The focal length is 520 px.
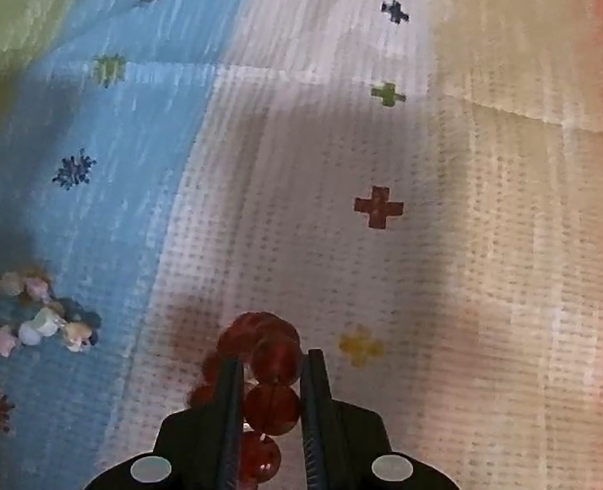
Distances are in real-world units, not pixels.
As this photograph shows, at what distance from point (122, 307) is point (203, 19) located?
159mm

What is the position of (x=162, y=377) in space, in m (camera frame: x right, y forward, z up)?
(-0.052, 0.188, -0.050)

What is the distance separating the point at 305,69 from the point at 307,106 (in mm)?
23

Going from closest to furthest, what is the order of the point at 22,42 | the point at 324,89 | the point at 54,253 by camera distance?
the point at 54,253 < the point at 324,89 < the point at 22,42

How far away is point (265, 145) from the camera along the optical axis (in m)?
0.225

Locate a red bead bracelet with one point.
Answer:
[269,400]

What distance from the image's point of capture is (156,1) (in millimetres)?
267

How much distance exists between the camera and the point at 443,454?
0.564 feet

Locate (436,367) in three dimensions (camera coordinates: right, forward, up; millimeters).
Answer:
(50, 185, -45)

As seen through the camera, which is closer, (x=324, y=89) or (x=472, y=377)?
(x=472, y=377)

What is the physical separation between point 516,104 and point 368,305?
0.411ft

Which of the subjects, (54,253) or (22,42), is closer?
(54,253)

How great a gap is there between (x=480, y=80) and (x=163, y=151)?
0.510 ft

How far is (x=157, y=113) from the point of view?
236mm

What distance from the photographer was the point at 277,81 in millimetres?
239

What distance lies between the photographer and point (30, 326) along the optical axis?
0.627ft

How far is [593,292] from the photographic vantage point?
7.69 inches

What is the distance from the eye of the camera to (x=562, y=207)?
0.210 meters
